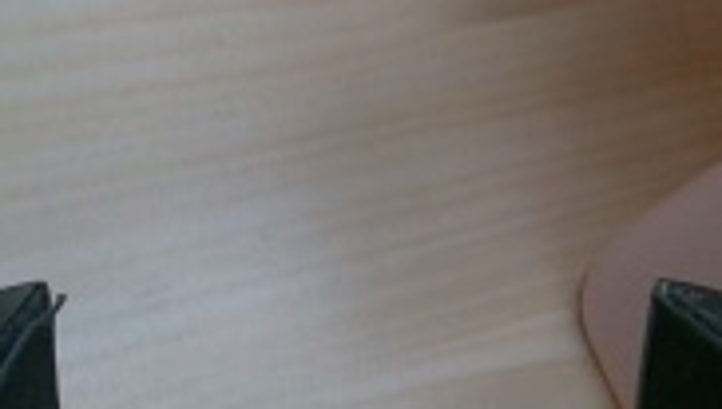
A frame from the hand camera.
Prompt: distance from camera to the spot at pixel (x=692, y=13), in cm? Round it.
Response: 26

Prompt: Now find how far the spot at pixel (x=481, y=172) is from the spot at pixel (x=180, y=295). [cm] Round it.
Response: 8

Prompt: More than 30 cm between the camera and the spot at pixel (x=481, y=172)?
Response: no

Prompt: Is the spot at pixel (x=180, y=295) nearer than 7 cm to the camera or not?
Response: no

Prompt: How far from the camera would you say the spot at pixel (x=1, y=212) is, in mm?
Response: 170

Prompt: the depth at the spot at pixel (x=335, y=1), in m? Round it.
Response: 0.22

